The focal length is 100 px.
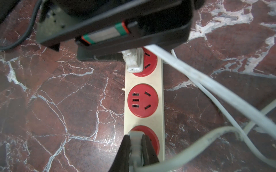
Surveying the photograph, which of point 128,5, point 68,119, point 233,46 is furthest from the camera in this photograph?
point 68,119

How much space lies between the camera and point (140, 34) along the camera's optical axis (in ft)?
0.18

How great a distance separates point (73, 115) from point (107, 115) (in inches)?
2.46

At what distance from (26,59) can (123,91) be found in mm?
228

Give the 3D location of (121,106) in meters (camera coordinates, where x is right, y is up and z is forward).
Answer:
(-0.022, -0.032, 0.150)

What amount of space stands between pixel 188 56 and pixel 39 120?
0.27m

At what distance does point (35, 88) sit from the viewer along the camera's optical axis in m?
0.19

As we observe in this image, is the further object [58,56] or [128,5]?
[58,56]

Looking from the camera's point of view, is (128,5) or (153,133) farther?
(153,133)

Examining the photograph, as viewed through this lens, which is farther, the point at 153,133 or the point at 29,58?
the point at 29,58

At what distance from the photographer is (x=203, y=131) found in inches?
4.91

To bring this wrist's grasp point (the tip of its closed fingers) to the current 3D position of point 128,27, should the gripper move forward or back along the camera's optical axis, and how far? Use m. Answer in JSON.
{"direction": "back", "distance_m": 0.045}

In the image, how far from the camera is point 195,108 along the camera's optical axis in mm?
131

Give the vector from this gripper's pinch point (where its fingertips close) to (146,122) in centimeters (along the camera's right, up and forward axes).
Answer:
(1.1, 1.0, 1.7)

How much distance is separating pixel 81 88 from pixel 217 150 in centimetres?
21.4

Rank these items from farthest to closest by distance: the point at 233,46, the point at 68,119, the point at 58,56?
the point at 58,56 > the point at 68,119 > the point at 233,46

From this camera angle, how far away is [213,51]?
0.449 ft

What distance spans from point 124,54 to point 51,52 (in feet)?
0.62

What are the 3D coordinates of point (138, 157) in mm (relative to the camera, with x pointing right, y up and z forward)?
(2, -55, 77)

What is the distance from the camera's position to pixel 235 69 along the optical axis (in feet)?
0.42

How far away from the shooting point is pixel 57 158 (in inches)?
6.25

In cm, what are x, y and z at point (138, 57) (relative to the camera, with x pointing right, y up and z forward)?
(0.3, 2.9, 10.5)

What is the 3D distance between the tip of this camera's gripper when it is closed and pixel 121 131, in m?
0.06

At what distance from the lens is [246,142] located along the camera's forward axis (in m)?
0.12

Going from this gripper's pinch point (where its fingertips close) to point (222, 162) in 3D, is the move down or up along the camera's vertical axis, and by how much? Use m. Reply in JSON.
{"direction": "down", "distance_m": 0.036}

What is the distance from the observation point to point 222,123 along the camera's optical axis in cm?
12.2

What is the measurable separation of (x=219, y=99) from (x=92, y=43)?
0.519ft
